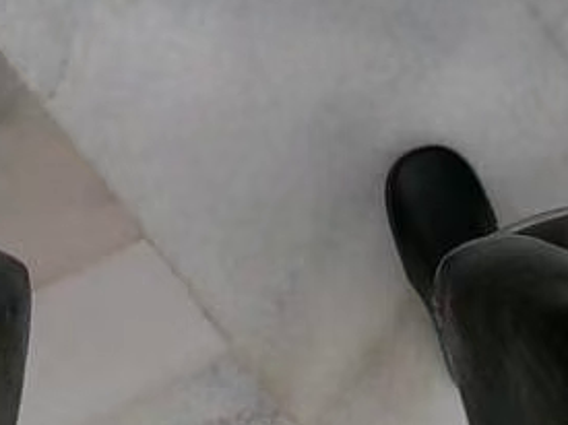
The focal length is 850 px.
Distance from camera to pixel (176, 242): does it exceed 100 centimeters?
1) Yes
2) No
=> 2)
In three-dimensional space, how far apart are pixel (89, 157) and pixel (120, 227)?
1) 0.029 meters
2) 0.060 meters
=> 2)
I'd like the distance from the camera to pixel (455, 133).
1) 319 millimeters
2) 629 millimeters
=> 2)
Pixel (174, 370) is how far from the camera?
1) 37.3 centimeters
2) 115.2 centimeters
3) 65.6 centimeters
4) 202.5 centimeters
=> 3)
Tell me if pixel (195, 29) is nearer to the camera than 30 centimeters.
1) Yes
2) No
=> 2)
